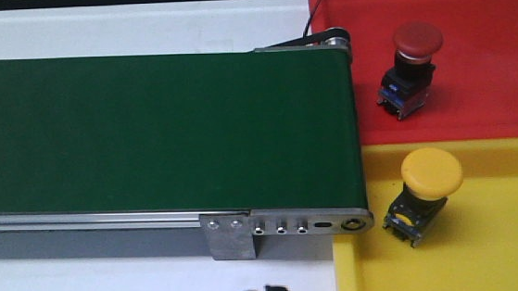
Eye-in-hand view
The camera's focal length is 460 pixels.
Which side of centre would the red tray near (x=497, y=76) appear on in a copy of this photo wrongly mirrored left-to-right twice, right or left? right
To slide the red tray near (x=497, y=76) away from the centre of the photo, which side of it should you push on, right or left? left
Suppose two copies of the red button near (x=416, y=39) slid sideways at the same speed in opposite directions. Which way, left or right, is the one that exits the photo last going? left
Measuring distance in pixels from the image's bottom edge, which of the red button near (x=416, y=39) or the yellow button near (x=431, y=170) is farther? the red button
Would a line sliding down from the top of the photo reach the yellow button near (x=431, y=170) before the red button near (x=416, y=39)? no
